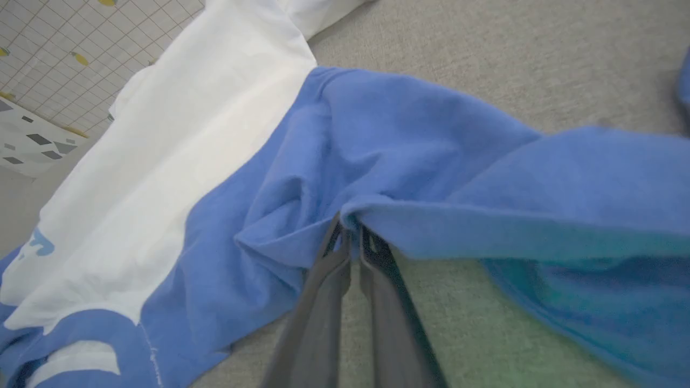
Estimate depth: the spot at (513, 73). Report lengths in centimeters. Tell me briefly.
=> The camera is separated from the spot at (513, 73) by 11.4 cm.
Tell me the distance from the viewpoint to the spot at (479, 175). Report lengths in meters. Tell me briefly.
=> Seen from the camera, the spot at (479, 175) lies at a depth of 0.084 m.
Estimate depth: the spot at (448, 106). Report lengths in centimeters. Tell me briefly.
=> In camera coordinates, the spot at (448, 106) has a depth of 10.4 cm.
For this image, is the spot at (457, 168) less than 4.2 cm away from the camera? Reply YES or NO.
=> NO
